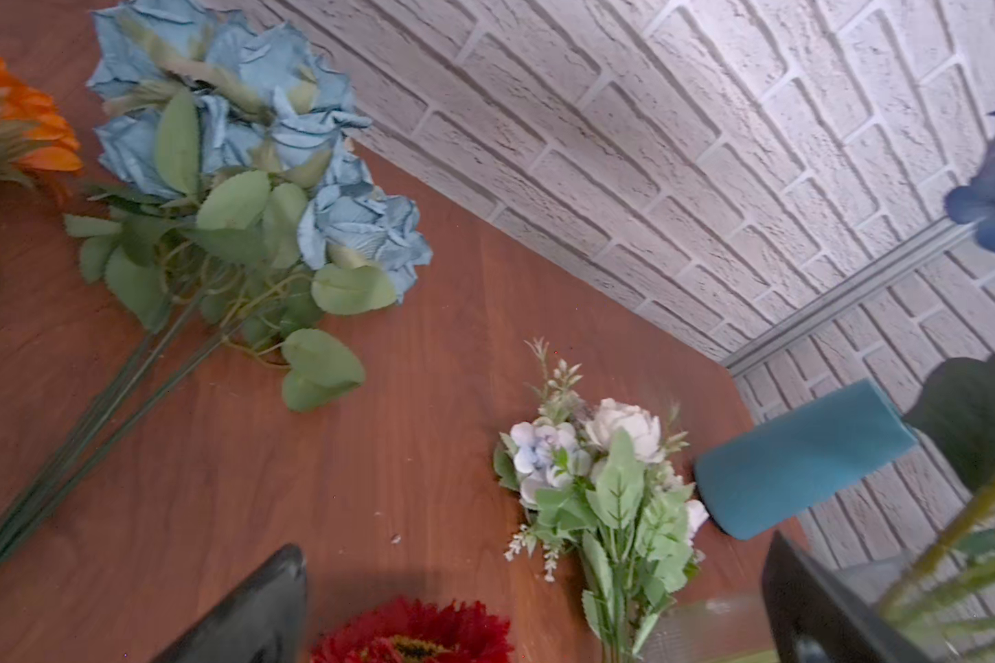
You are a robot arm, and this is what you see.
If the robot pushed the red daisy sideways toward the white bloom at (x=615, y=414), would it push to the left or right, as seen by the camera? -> Right.
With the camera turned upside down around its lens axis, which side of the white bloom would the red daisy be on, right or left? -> Right.
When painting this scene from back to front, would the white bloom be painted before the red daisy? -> Yes.
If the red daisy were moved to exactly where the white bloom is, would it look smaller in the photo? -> Yes.
